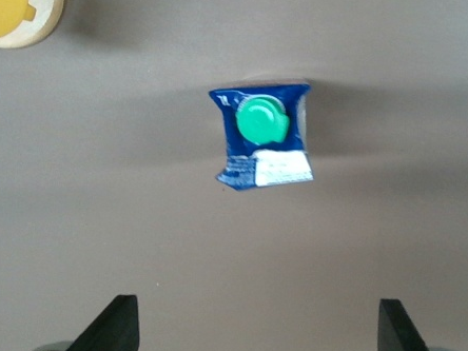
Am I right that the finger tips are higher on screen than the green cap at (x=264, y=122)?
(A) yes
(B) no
B
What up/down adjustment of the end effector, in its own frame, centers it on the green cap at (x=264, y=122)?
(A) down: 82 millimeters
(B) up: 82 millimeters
B
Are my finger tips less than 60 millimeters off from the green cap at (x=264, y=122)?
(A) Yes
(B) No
B
